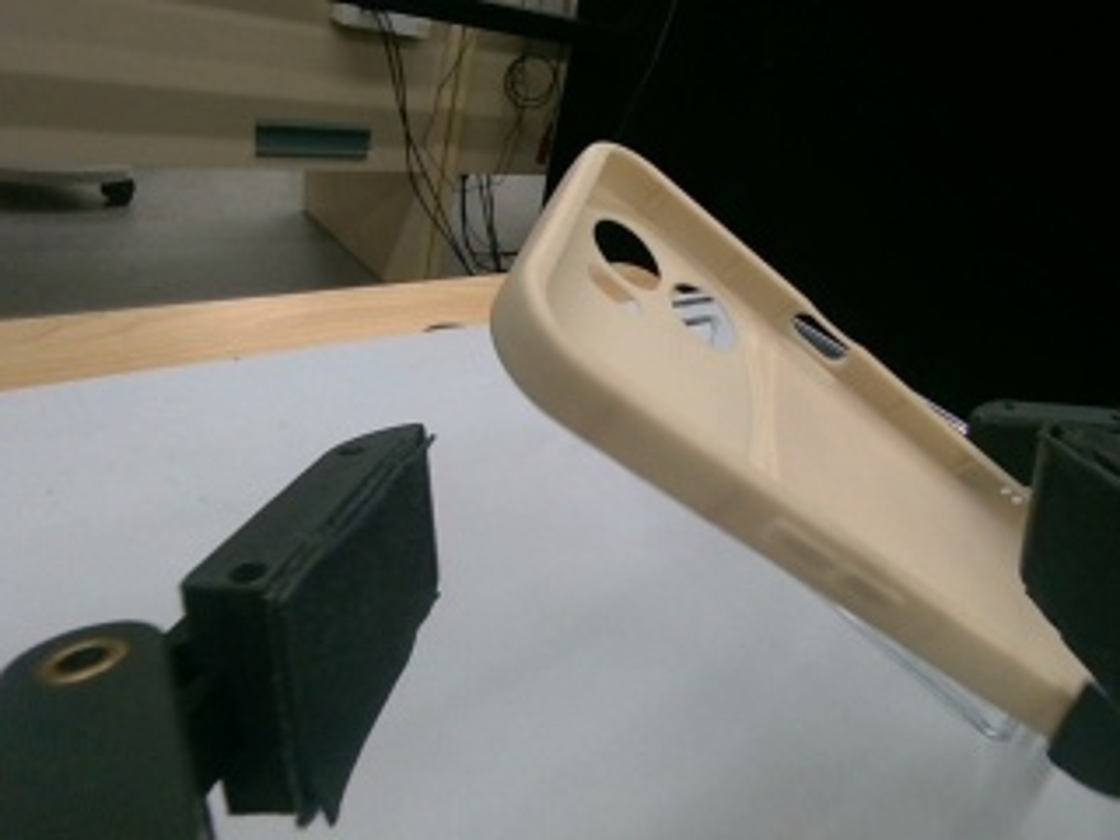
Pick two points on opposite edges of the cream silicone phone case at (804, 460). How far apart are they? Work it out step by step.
Actual span ≈ 12.7 cm
Edge pixels: (533, 234), (1076, 687)
Span in pixels = √((1076 − 533)² + (687 − 234)²) = 707 px
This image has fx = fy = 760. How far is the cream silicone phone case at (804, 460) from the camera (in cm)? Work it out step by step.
Distance = focal length × actual span ÷ span in pixels = 760 × 12.7 ÷ 707 = 13.7 cm
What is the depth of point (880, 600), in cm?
12.7
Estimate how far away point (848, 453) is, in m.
0.171
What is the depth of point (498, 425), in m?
0.406
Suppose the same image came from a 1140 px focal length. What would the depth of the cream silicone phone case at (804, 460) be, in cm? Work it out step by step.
Distance = focal length × actual span ÷ span in pixels = 1140 × 12.7 ÷ 707 = 20.5 cm
